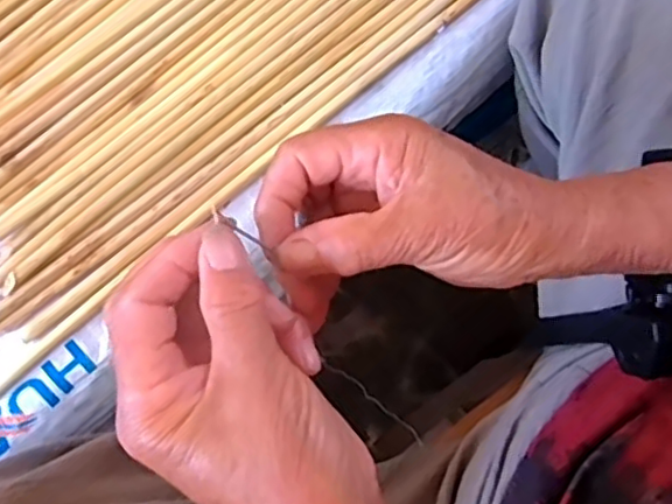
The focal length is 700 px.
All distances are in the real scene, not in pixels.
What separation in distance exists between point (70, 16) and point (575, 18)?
331 millimetres

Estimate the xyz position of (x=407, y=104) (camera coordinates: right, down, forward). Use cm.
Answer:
(4.9, -10.3, 47.1)

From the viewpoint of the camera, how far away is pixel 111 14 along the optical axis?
464mm

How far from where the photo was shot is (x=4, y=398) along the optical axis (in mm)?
434

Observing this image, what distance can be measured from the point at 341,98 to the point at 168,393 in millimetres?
290

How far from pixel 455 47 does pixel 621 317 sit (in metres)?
0.231

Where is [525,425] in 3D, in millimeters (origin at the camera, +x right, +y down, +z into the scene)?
(100, 90, 380)

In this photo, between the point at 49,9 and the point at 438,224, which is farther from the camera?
the point at 49,9

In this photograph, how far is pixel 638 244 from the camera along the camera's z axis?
27.4cm

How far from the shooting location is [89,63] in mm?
459

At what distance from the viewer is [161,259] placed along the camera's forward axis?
23.8 cm

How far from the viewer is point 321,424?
22.6 cm

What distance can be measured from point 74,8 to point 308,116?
0.586 ft

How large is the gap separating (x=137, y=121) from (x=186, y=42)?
6.5 cm

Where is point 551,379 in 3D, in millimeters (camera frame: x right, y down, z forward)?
(118, 69, 393)

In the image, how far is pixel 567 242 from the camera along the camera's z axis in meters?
0.262

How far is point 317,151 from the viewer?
0.840 feet

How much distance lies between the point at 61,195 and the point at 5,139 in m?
0.052

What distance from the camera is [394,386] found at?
0.729m

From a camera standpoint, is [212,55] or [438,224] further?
[212,55]
